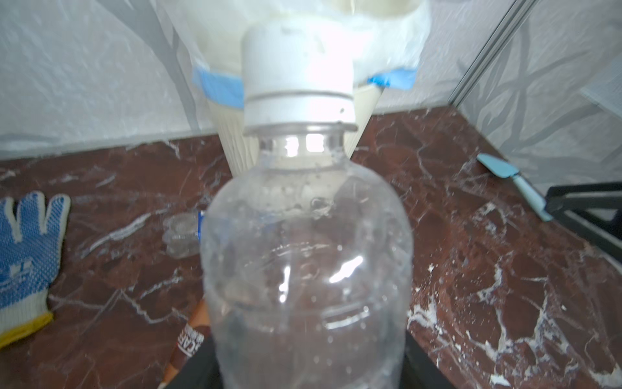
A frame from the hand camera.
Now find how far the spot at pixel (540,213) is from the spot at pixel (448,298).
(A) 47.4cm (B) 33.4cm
B
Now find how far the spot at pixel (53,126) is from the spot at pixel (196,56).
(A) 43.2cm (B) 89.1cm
A
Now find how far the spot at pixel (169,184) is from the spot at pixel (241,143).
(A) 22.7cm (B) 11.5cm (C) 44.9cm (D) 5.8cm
A
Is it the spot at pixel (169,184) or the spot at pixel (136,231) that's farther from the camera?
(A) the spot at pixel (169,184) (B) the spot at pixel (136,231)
A
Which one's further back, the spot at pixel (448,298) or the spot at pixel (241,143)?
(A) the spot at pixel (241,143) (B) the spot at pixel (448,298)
B
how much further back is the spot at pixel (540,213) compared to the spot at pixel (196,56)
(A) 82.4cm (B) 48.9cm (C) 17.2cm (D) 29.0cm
D
